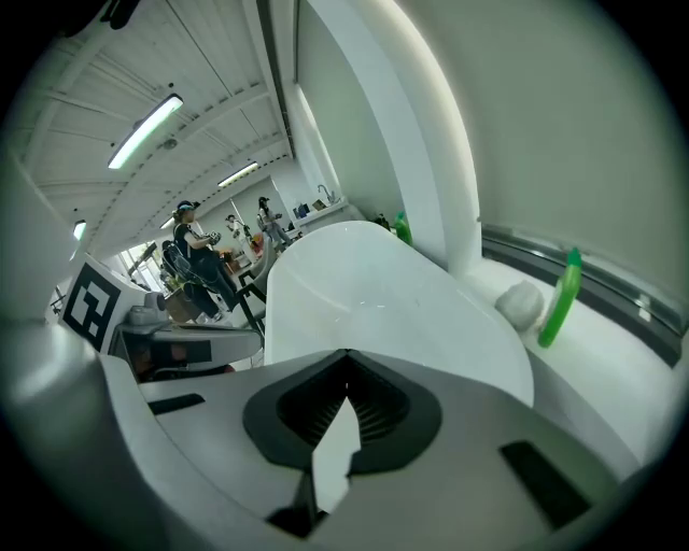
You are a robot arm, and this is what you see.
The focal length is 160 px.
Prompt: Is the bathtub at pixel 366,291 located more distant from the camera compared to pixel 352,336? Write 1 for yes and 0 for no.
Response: 1

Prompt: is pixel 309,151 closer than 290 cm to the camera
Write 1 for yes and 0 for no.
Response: 1

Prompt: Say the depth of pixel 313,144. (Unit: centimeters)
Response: 156.2 cm.

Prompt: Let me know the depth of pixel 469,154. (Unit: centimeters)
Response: 35.7 cm.

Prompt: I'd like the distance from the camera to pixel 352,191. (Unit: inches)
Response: 58.3 in.

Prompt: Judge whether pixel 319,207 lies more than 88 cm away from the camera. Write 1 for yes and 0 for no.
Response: 1

